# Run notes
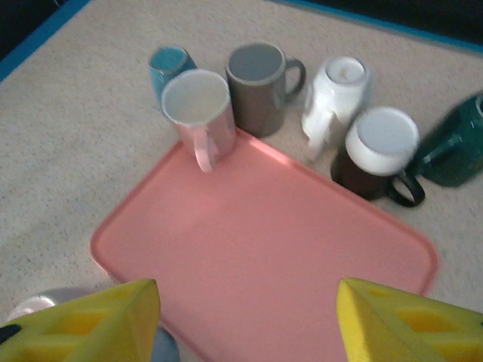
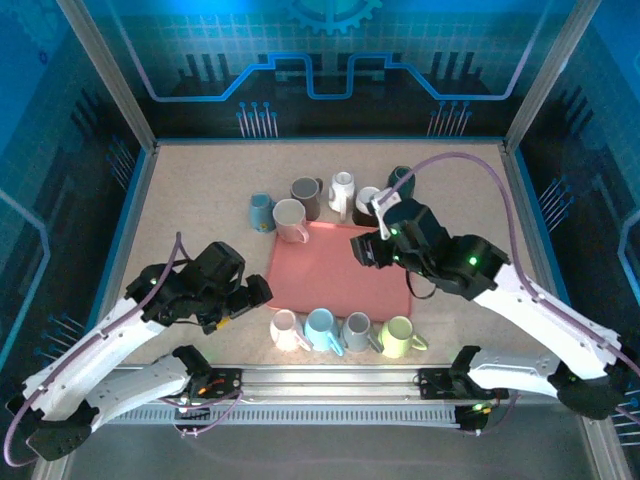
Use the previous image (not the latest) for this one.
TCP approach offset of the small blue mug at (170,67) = 0.35m
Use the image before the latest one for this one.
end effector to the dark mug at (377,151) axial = 0.23m
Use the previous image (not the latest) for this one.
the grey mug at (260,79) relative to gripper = 0.02m to the right, 0.03m up, 0.30m forward
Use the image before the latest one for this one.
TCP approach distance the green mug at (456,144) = 0.25m
